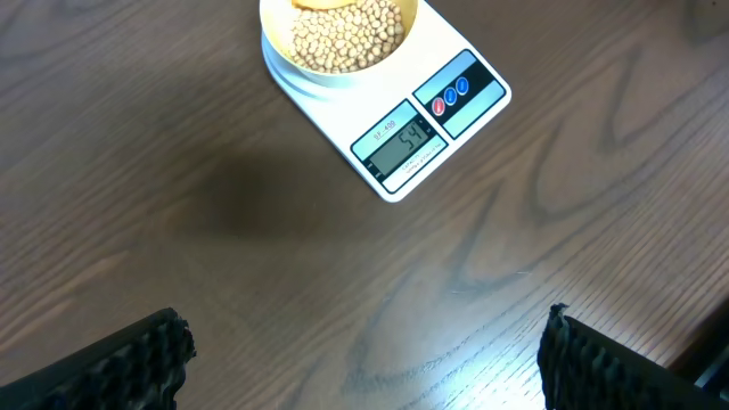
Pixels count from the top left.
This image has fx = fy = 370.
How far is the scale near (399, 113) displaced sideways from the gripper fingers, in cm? 2.7 centimeters to the right
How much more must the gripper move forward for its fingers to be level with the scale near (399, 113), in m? 0.251 meters
